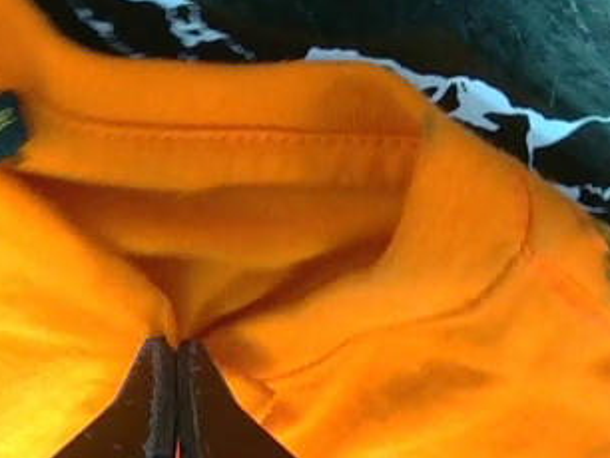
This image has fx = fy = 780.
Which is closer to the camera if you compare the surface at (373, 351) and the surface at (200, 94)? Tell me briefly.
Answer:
Pretty sure it's the surface at (200, 94).
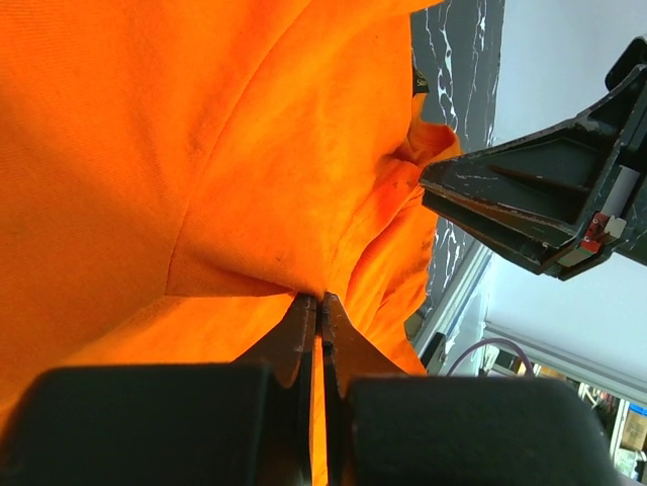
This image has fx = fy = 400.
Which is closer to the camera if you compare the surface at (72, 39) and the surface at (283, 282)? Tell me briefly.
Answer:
Pretty sure it's the surface at (72, 39).
